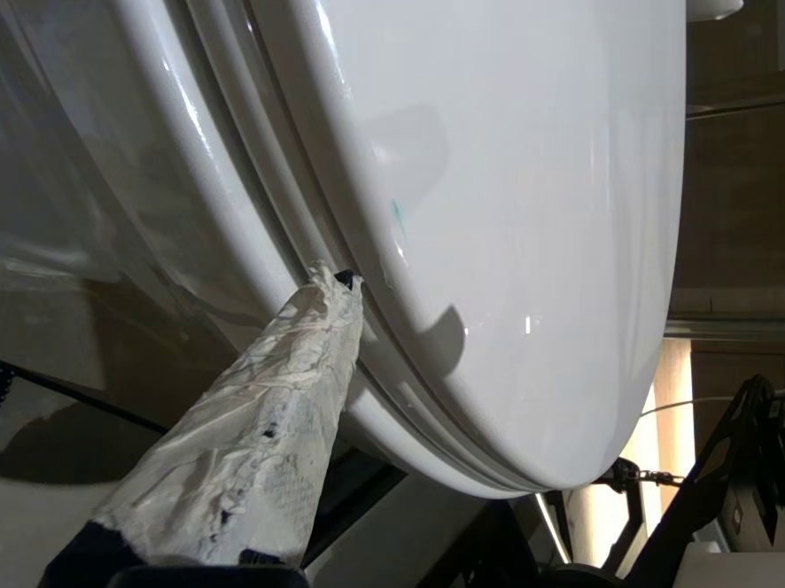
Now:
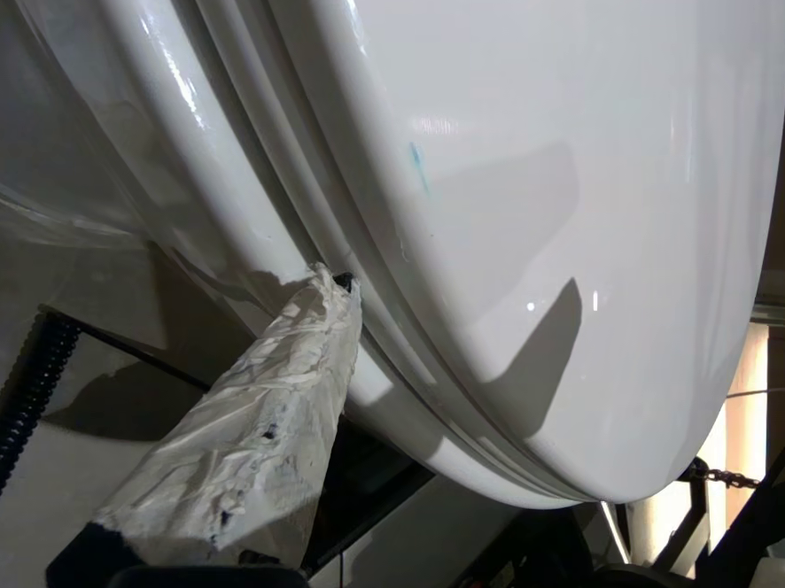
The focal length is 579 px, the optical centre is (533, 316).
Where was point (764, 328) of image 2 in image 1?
[686, 341]
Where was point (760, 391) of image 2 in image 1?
[687, 402]
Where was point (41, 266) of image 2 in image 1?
out of view
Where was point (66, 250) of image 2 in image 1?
out of view
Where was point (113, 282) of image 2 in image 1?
[49, 323]
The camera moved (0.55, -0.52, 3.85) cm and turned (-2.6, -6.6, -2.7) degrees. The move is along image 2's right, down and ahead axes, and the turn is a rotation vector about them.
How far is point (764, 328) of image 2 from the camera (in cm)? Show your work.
Same point in image 1: (686, 341)
Lens distortion: small
Corrected for the turn = (686, 341) rotated by (2.6, 6.6, 2.7) degrees = (759, 324)
Shift in x = 759 - 764 = -5 px, too small to triangulate
Depth by eye ≈ 120.5 cm
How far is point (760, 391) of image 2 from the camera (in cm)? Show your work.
Same point in image 1: (687, 402)
Lens distortion: small
Corrected for the turn = (687, 402) rotated by (2.6, 6.6, 2.7) degrees = (756, 387)
Shift in x = 756 - 760 = -4 px, too small to triangulate
Depth by eye ≈ 122.4 cm
